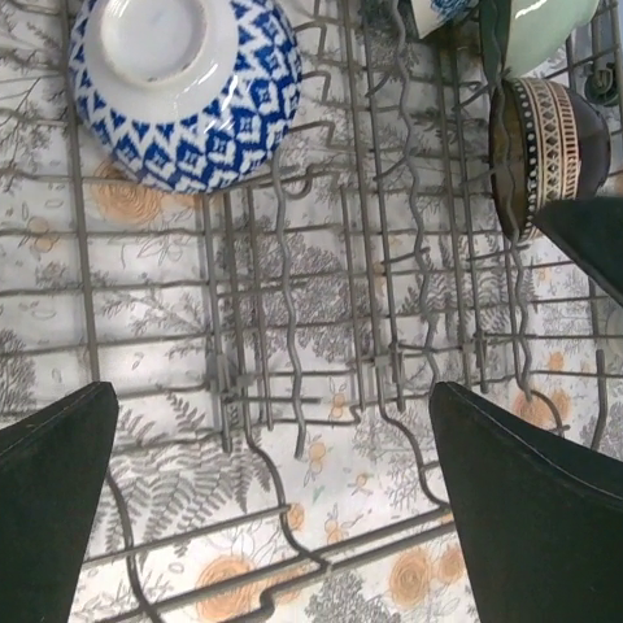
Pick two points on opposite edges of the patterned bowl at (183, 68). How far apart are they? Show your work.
Real size ≈ 10.4 cm
Edge pixels: (74, 96), (299, 96)
Size in pixels = 299 − 74 = 225 px
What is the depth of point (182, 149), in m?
0.251
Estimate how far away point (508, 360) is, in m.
0.457
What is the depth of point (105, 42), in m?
0.230
